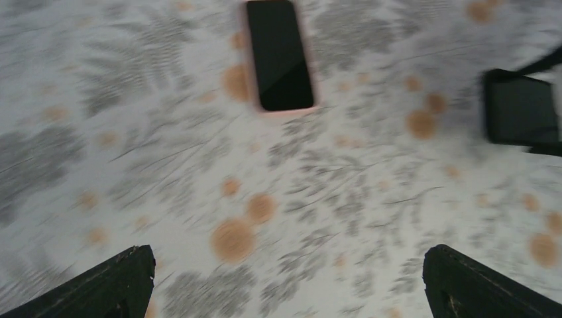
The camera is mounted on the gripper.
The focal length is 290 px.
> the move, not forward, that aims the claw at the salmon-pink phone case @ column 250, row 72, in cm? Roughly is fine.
left: 4 centimeters; up: 2 centimeters
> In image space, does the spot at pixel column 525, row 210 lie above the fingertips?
yes
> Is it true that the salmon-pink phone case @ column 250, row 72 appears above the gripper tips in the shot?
yes
